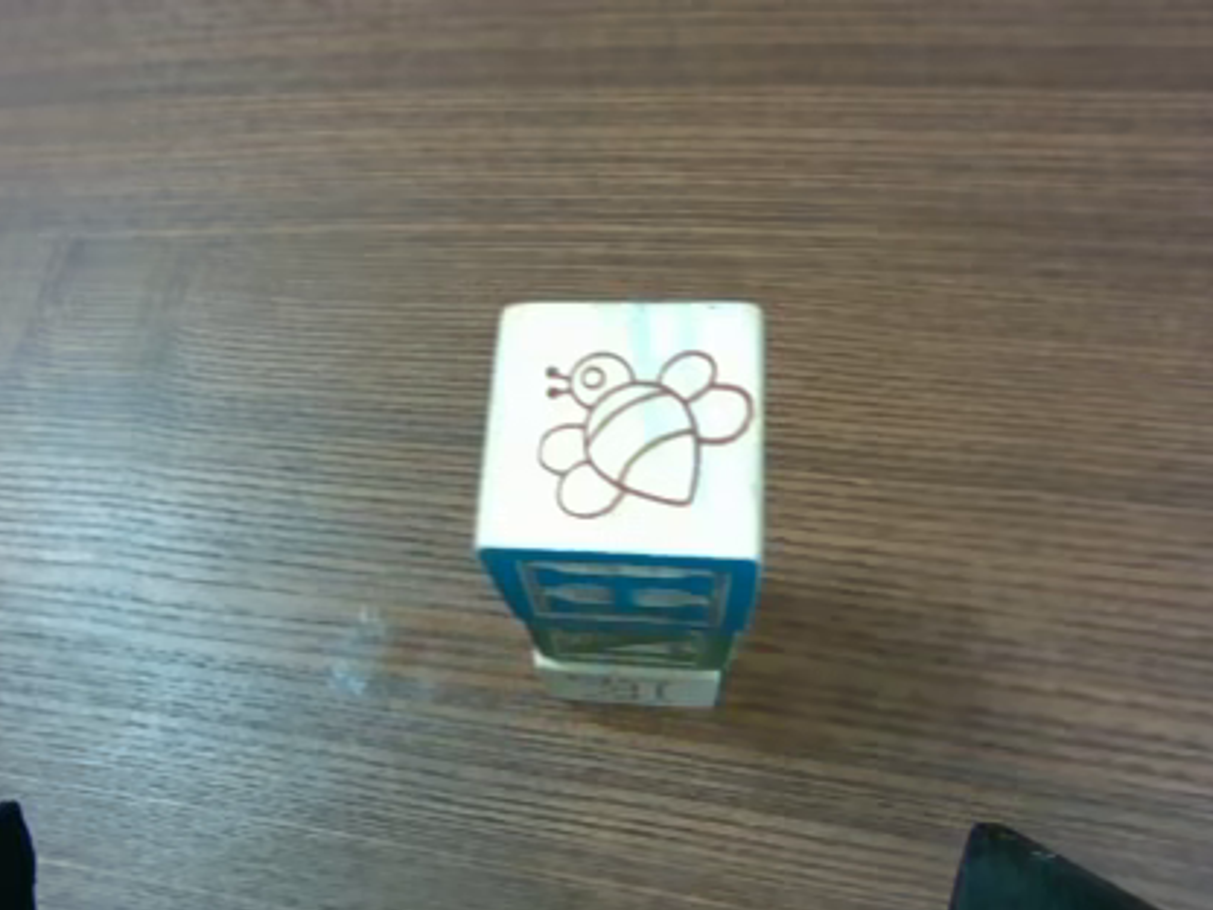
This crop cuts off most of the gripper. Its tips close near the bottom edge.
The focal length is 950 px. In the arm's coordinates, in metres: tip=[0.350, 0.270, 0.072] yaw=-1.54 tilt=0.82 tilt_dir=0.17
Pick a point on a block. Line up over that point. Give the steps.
Block: at (625, 424)
Spot straight below the gripper: (562, 886)
Error right in the image ≈ 0.015 m
Error up in the image ≈ 0.047 m
Image right, in the arm's axes = (cos(yaw), sin(yaw)) = (cos(-1.54), sin(-1.54)) = (0.031, -1.000)
Image up, in the arm's axes = (-sin(yaw), cos(yaw)) = (1.000, 0.031)
Move = error right * image right + error up * image up = 0.015 * (0.031, -1.000) + 0.047 * (1.000, 0.031) = (0.047, -0.014) m
Target = tip + move = (0.350, 0.270) + (0.047, -0.014) = (0.397, 0.256) m
Distance to move = sqrt(0.047^2 + (-0.014)^2) = 0.049 m
Lined up before the move (within 0.02 m)? 0.049 >= 0.02, so no
